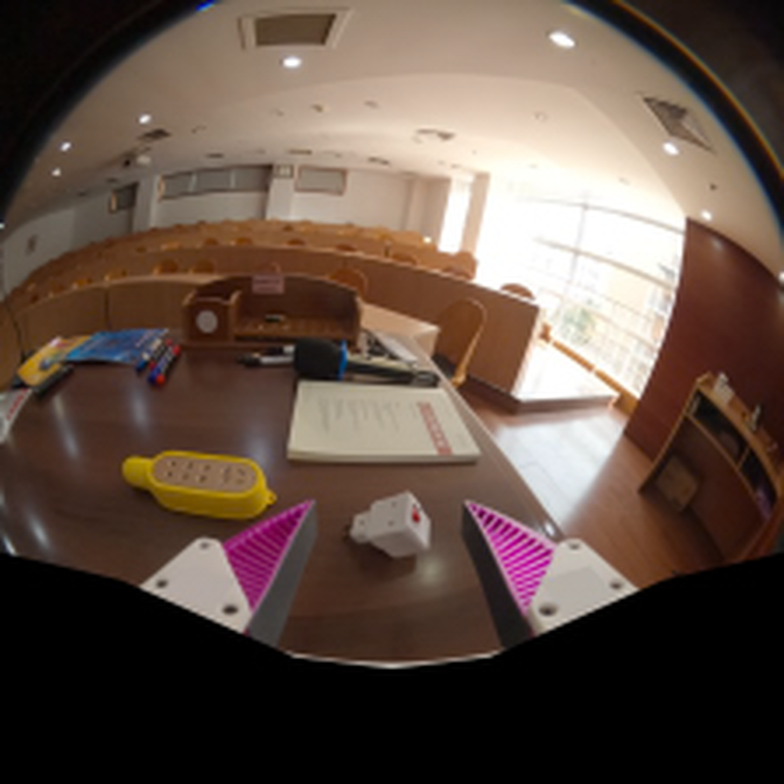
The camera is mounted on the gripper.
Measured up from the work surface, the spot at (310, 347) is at 5.6 cm.
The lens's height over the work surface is 26.8 cm.
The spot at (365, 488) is 0.0 cm above the work surface.
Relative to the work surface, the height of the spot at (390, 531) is 4.9 cm.
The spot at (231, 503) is 2.7 cm above the work surface.
